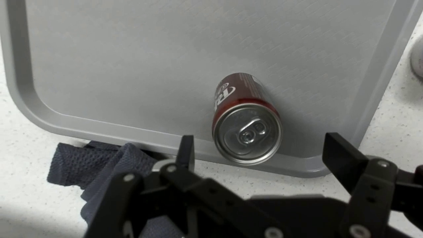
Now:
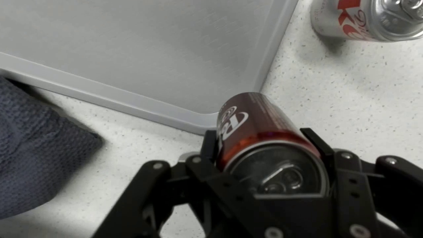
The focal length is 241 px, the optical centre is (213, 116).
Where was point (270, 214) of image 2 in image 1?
on the gripper
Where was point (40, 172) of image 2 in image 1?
[173, 224]
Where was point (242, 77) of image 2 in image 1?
[342, 123]
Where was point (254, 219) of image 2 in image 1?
on the gripper
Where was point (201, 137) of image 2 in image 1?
[302, 178]
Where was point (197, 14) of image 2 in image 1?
[300, 74]
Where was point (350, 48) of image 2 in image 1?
out of view
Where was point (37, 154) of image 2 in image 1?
hidden
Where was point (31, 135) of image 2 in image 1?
hidden
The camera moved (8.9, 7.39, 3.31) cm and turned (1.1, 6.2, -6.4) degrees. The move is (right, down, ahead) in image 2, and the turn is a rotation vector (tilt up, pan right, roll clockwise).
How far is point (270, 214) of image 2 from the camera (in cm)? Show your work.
Match in image 1: it moves with the camera, so can't triangulate
Estimated depth ~ 7.6 cm
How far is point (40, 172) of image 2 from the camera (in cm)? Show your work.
Match in image 1: (173, 224)
Lens distortion: small
With the camera's turn undone = (173, 224) rotated by (-1.1, -6.2, 6.4) degrees = (133, 226)
Disparity in x = 133 - 40 = 93 px
Pixels from centre = 133 - 213 = -80 px
Depth = (focal length * move right - pixels from centre * move ahead) / disparity = (241 * 8.9 - (-80) * 3.31) / 93 = (2144.9 - (-264.8)) / 93 = 2409.7 / 93 = 25.9 cm
